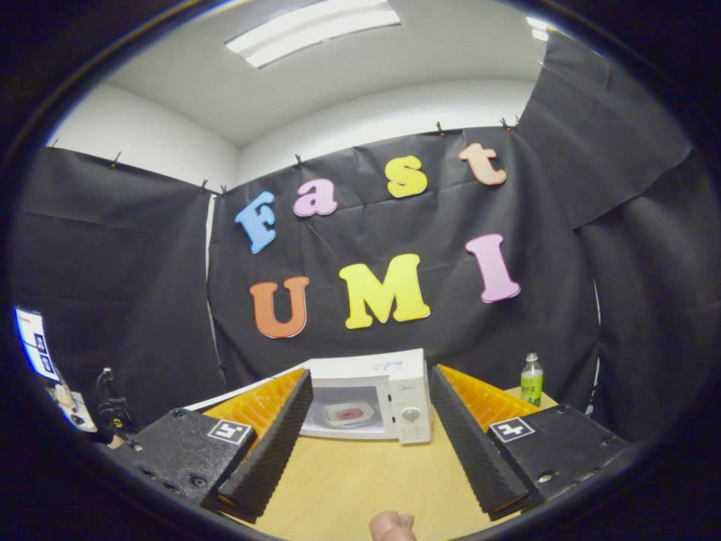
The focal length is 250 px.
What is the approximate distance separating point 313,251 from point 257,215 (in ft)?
1.319

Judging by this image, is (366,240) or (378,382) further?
(366,240)

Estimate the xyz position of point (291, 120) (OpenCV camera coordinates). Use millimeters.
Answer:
(-607, -1503, 1668)

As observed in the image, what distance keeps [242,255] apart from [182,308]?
0.451 m

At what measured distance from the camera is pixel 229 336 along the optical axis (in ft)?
3.219

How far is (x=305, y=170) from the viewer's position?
1142 mm

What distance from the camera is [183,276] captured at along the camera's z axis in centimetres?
97.7

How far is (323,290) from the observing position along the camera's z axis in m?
1.005

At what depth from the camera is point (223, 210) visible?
115.8cm

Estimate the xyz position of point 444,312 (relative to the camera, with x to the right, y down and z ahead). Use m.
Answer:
(0.312, 0.175, 0.845)

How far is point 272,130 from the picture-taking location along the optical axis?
173.5 cm

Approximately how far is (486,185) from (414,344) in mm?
819

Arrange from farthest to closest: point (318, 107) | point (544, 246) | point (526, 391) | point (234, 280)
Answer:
point (318, 107) > point (234, 280) > point (544, 246) > point (526, 391)

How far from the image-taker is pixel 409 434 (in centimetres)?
45.1

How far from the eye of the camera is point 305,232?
107.5 centimetres

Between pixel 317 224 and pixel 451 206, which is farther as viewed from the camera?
pixel 317 224

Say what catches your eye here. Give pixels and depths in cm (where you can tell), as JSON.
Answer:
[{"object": "wooden bench", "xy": [360, 481]}, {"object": "control panel", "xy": [411, 415], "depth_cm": 45.5}, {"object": "pale plate carrying reddish food", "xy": [349, 413], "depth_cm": 57.7}]

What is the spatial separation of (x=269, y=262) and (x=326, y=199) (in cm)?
43.0
